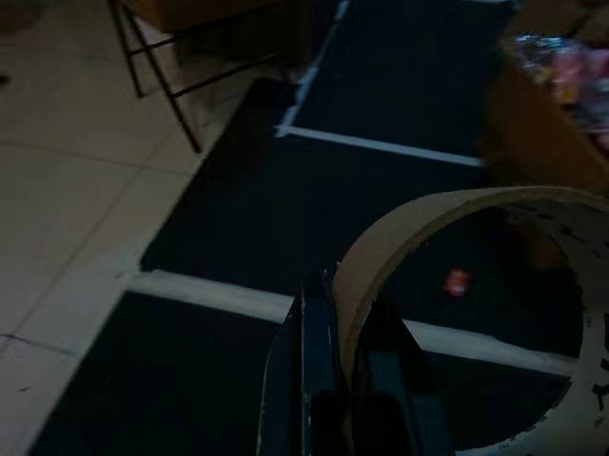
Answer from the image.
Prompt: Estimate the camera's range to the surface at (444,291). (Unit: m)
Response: Along the camera's viewing axis, the surface at (444,291) is 0.900 m out.

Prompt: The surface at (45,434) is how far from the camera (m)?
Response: From the viewpoint of this photo, the surface at (45,434) is 0.742 m away.

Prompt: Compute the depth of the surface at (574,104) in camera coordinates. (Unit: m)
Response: From the lens, the surface at (574,104) is about 0.829 m away.

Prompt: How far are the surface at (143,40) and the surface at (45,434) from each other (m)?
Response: The surface at (45,434) lies at a distance from the surface at (143,40) of about 0.983 m.

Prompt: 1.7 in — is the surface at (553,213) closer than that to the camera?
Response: nope

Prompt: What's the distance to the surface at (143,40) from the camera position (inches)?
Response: The surface at (143,40) is at a depth of 43.1 in.

